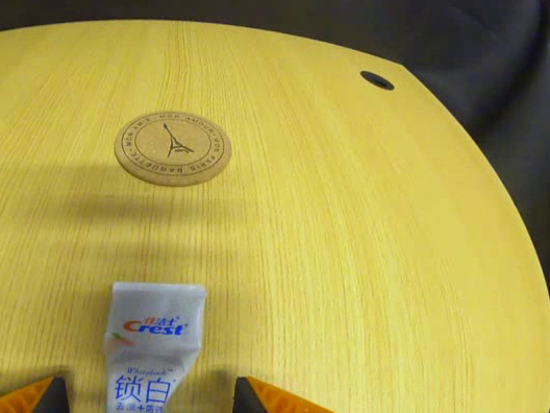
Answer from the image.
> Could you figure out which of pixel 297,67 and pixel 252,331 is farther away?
pixel 297,67
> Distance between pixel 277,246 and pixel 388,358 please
approximately 114 mm
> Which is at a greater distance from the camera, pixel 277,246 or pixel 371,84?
pixel 371,84
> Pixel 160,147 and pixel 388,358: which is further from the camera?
pixel 160,147
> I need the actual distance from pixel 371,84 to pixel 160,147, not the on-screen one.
approximately 359 mm
